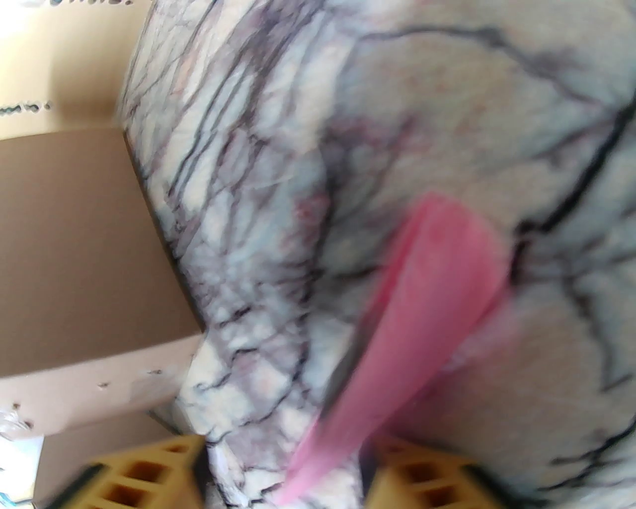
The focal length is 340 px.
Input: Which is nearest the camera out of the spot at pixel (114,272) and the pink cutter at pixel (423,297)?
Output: pink cutter at pixel (423,297)
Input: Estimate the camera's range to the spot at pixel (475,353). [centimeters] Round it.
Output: 7
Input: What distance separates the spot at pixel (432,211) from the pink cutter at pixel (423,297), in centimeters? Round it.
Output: 2
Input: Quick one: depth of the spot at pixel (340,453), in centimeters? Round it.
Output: 11
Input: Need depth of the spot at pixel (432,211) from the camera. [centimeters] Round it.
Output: 7
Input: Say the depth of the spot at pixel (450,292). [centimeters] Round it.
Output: 7
